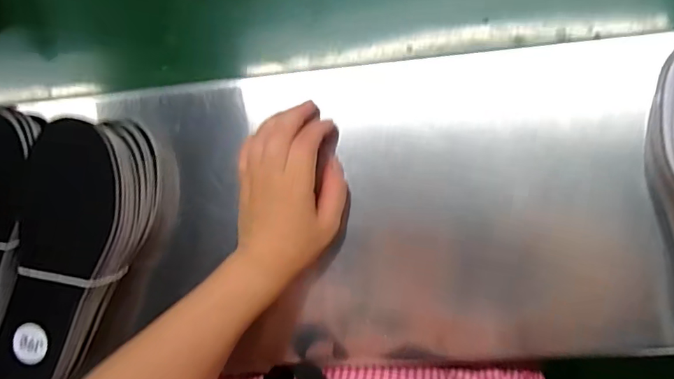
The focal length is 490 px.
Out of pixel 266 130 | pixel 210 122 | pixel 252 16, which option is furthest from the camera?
pixel 252 16

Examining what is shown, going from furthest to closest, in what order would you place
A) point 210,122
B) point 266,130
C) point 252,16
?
point 252,16 → point 210,122 → point 266,130

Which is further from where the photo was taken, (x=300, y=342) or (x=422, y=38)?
(x=422, y=38)

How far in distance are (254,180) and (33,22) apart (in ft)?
1.009

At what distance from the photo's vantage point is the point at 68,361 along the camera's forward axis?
0.375m

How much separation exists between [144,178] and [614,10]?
45.3cm

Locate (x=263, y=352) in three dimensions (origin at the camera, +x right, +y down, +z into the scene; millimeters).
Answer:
(-72, 160, 482)

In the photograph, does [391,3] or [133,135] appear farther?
[391,3]

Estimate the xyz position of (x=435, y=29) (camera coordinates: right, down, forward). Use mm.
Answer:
(100, -163, 500)

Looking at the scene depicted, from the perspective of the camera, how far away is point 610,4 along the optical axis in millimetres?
466

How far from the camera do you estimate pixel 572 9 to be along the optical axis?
47.9 cm

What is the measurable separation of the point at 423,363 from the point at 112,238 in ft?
0.882

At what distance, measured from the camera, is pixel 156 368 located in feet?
0.973

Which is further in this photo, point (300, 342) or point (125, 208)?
point (300, 342)

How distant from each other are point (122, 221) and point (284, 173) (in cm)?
13.1

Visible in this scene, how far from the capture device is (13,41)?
18.72 inches

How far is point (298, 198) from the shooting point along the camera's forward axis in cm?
34.8

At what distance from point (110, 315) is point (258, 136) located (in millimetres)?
211

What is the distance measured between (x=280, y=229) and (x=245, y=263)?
0.034 meters

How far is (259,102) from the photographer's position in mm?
396

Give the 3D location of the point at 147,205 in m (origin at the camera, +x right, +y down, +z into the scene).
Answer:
(-0.151, 0.013, 0.395)

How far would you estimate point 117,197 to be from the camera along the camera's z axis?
14.27 inches

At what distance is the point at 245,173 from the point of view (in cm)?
36.9
